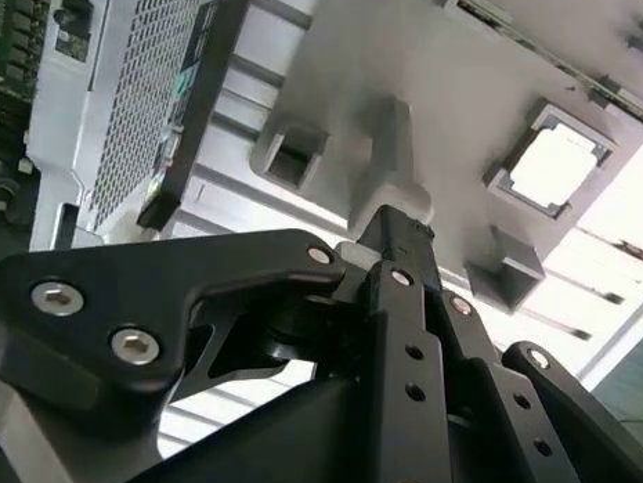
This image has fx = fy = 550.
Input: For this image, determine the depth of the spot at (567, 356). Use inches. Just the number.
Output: 17.0
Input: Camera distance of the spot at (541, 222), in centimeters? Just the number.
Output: 37.0
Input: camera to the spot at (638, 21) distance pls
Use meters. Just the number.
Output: 0.304
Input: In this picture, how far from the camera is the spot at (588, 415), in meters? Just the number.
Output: 0.103
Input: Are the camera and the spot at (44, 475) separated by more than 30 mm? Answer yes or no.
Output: yes
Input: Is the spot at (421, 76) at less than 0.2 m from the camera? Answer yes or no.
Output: no
